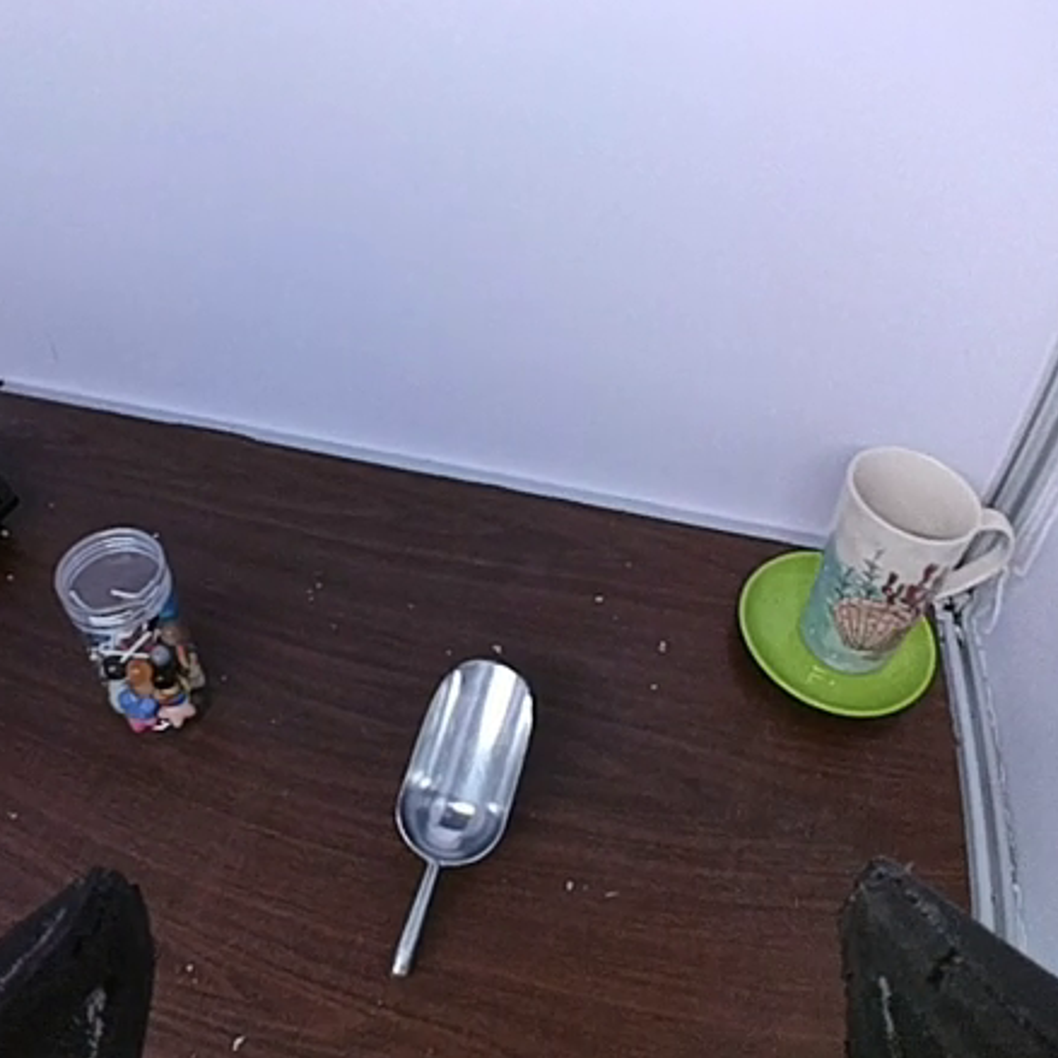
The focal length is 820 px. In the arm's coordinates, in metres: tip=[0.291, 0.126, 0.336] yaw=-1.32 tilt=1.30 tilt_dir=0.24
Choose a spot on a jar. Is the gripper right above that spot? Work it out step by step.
Jar: pixel (112, 577)
Spot straight below the gripper: below the image
Error right in the image ≈ -0.205 m
Error up in the image ≈ 0.265 m
Image right, in the arm's axes = (cos(yaw), sin(yaw)) = (cos(-1.32), sin(-1.32)) = (0.248, -0.969)
Image up, in the arm's axes = (-sin(yaw), cos(yaw)) = (0.969, 0.248)
Move = error right × image right + error up × image up = -0.205 × (0.248, -0.969) + 0.265 × (0.969, 0.248) = (0.206, 0.264) m
Goal = tip + move = (0.291, 0.126) + (0.206, 0.264) = (0.497, 0.390) m
Length of the move = √(0.206² + 0.264²) = 0.335 m
Lined up (within 0.02 m)? 0.335 ≥ 0.02, so no
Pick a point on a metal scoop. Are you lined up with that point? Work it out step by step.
Metal scoop: pixel (471, 750)
Spot straight below the gripper: below the image
Error right in the image ≈ 0.002 m
Error up in the image ≈ 0.201 m
Image right, in the arm's axes = (cos(yaw), sin(yaw)) = (cos(-1.32), sin(-1.32)) = (0.248, -0.969)
Image up, in the arm's axes = (-sin(yaw), cos(yaw)) = (0.969, 0.248)
Move = error right × image right + error up × image up = 0.002 × (0.248, -0.969) + 0.201 × (0.969, 0.248) = (0.195, 0.048) m
Goal = tip + move = (0.291, 0.126) + (0.195, 0.048) = (0.486, 0.174) m
Length of the move = √(0.195² + 0.048²) = 0.201 m
Lined up (within 0.02 m)? 0.201 ≥ 0.02, so no
